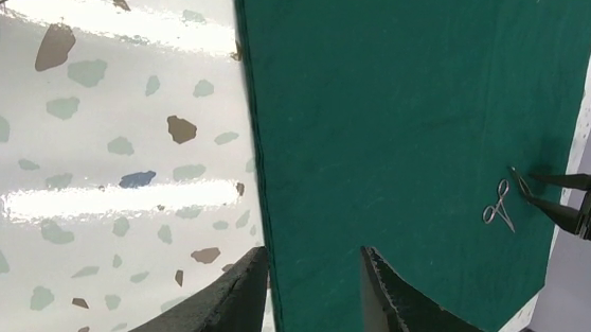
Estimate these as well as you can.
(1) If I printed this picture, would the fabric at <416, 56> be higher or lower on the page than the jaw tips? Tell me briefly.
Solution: In the picture, the fabric at <416, 56> appears higher than the jaw tips.
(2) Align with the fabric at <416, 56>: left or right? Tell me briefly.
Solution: My answer: right.
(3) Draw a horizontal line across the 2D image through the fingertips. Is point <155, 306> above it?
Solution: No.
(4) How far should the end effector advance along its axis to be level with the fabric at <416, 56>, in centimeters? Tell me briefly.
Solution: The fabric at <416, 56>: 23.9 centimeters.
